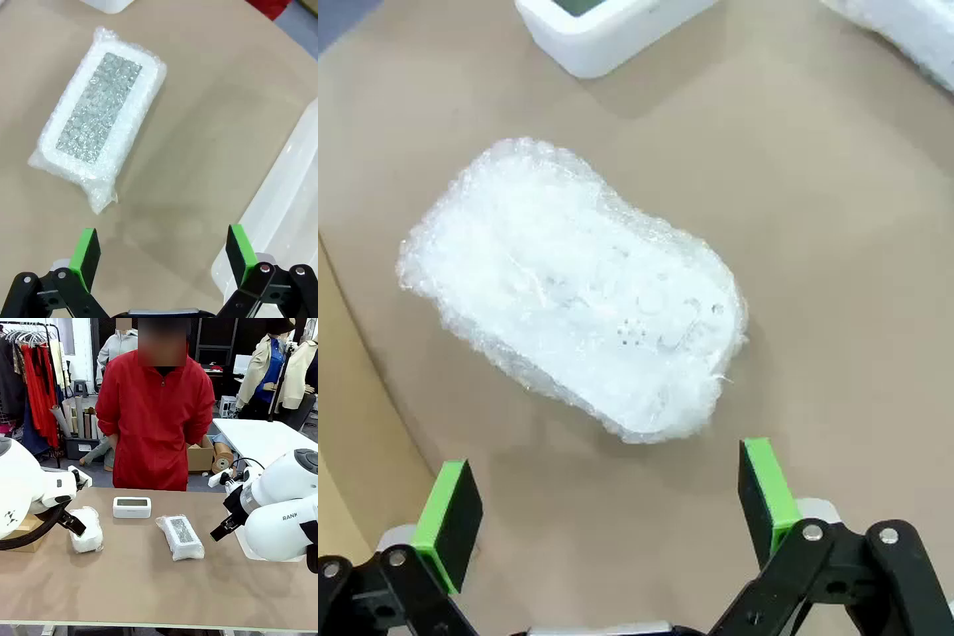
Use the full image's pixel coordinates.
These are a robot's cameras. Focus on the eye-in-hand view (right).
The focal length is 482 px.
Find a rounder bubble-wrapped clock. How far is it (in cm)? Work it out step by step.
Position in the image: (577, 283)
Edge pixels: (521, 382), (638, 209)
Span in the image = √((638 - 521)² + (382 - 209)²) = 209 px
Real span ≈ 8.9 cm
Distance = focal length × real span / span in the image = 482 × 8.9 / 209 = 20.5 cm
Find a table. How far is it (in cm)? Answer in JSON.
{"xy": [862, 265], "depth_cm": 23.3}
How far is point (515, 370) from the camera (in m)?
0.201
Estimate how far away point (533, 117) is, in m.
0.272
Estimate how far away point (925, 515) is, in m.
0.212
